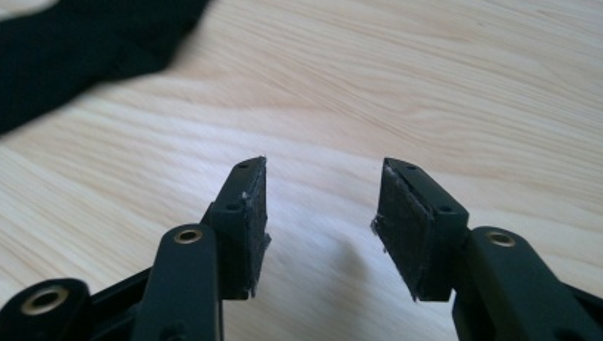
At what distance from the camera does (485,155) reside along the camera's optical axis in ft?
0.490

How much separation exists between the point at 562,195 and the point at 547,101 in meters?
0.061

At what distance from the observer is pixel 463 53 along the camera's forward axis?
19.0cm

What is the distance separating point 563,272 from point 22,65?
0.254 meters

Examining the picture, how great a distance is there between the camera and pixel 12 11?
0.179 metres

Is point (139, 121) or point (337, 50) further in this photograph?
point (337, 50)

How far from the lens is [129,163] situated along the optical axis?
5.20 inches

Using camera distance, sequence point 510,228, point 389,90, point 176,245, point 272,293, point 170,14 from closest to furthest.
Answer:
point 176,245
point 272,293
point 510,228
point 389,90
point 170,14

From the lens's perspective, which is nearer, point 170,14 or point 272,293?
point 272,293

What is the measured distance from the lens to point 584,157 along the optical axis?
15.4 cm

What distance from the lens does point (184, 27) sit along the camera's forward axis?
0.183 metres

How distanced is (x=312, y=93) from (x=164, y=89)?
7.3 cm

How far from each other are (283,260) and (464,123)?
0.113 m

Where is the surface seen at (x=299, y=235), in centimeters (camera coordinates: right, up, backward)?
(-0.1, -2.4, -12.1)

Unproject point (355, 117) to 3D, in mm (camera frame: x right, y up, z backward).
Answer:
(26, 26, -156)

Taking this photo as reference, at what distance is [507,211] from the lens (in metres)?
0.134

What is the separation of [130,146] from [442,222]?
0.125 m

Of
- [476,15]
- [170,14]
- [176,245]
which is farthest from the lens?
[476,15]

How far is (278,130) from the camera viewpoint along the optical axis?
148 millimetres

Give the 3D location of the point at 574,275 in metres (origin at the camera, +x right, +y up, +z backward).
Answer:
(0.102, -0.039, -0.121)

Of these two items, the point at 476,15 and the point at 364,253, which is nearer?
the point at 364,253

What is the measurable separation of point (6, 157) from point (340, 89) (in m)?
0.150

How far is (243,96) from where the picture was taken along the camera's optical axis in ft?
0.516
